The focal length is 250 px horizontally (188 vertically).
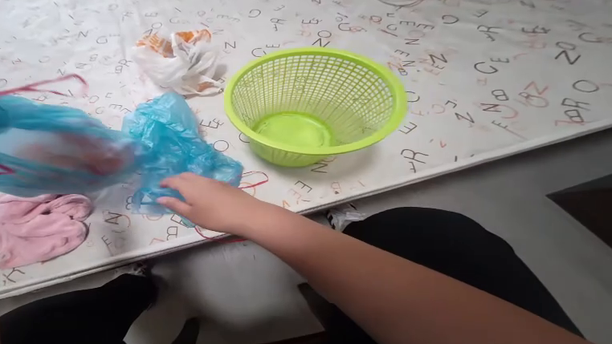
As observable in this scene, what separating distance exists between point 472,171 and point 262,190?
3.717ft

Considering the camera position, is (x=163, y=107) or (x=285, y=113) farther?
(x=285, y=113)

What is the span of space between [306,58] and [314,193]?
0.34 metres

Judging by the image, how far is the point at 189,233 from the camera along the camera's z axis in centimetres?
47.4

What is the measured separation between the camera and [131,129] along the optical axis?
0.43m

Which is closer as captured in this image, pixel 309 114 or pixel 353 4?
pixel 309 114

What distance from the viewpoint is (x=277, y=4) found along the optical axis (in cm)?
74.5

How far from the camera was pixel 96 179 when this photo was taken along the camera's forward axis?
33.7 cm

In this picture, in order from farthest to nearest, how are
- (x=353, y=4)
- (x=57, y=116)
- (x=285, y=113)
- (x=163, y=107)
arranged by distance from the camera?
1. (x=353, y=4)
2. (x=285, y=113)
3. (x=163, y=107)
4. (x=57, y=116)

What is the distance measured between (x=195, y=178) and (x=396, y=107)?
0.30 m

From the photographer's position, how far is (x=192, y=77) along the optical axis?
556 mm

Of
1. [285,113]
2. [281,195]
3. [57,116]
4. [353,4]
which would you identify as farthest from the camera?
[353,4]

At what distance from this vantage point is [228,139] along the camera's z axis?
0.56 meters

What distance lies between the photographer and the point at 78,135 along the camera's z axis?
286 mm

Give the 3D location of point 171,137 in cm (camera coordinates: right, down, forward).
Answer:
(-26.7, -9.0, 46.0)

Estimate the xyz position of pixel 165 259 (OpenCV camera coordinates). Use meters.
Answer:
(-0.440, 0.387, 0.768)

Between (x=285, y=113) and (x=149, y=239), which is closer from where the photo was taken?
(x=149, y=239)

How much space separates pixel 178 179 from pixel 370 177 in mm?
407

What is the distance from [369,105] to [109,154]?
1.495 ft

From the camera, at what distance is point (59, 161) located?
0.28 metres

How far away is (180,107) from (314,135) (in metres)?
0.31

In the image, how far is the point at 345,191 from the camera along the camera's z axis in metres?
0.58

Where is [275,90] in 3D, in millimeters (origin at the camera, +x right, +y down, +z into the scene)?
(-54, -219, 503)
